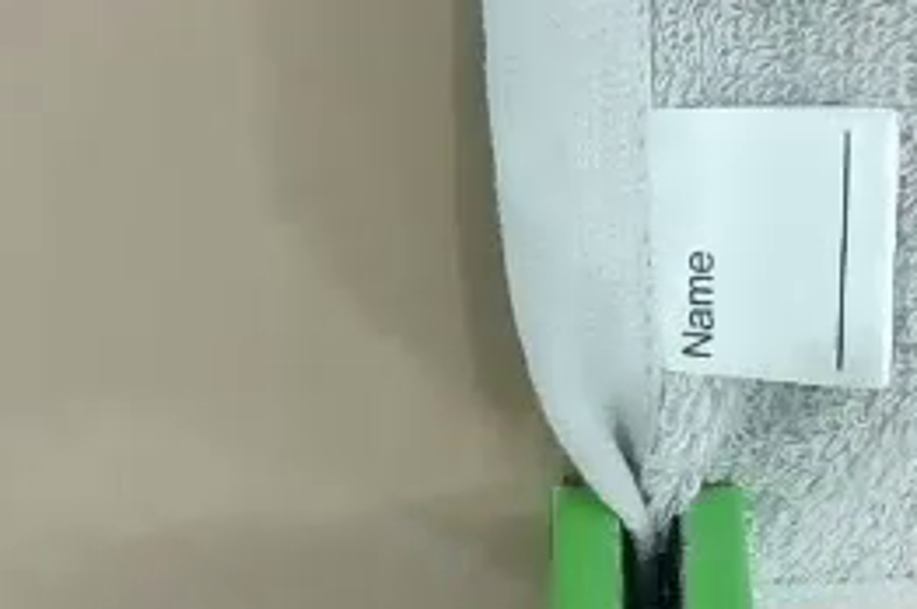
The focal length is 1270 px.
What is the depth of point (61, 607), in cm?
15.7
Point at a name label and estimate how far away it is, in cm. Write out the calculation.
Pixel: (775, 246)
Edges: (773, 110), (773, 383)
Apparent span = 383 - 110 = 273 px
Actual span ≈ 3.2 cm
Distance from the camera = focal length · actual span / apparent span = 1270 · 3.2 / 273 = 14.9 cm
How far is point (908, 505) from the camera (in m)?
0.160
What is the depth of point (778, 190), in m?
0.140
